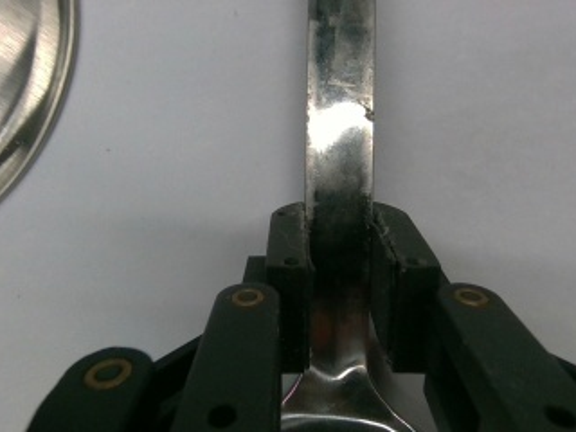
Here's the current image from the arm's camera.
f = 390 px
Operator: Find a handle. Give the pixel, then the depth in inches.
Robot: (339, 108), 3.4 inches
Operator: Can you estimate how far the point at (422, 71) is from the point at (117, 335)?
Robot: about 4.6 inches
